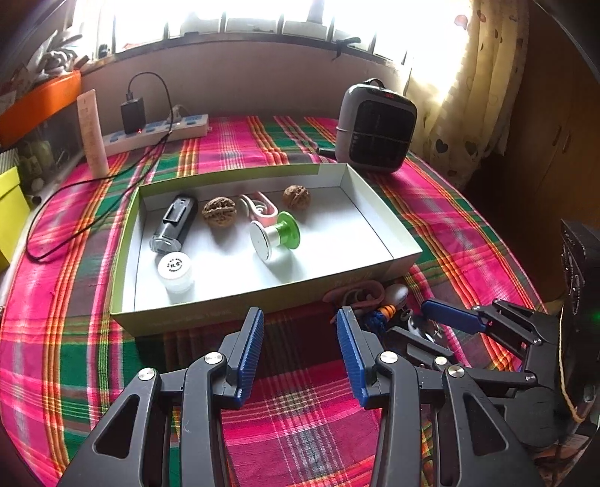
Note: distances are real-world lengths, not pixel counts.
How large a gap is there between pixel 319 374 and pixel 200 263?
12.7 cm

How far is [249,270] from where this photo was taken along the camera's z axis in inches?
7.22

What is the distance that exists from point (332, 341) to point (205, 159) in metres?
0.29

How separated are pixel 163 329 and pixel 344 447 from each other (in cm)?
14.3

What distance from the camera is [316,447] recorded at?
105mm

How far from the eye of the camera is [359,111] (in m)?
0.26

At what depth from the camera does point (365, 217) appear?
0.818ft

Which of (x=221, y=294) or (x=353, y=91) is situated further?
(x=353, y=91)

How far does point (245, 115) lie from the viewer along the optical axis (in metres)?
0.49

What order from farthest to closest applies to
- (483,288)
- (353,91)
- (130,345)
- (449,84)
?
(449,84), (353,91), (483,288), (130,345)

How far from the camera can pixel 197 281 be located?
16.9 cm

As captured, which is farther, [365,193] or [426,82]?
[426,82]

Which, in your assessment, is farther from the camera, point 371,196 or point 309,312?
point 371,196

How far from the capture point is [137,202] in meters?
0.18

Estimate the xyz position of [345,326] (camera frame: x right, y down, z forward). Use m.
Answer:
(0.021, 0.033, 0.100)

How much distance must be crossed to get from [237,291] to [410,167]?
397mm

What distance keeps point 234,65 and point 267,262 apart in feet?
1.68

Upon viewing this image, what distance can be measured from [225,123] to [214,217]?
1.116 feet

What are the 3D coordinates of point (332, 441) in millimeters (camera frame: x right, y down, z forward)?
(20, 117, 108)

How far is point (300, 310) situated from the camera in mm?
168

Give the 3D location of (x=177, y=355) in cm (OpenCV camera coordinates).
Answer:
(-8.2, 6.8, 13.0)

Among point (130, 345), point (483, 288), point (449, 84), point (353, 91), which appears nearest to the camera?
point (130, 345)

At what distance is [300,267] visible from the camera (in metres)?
0.19
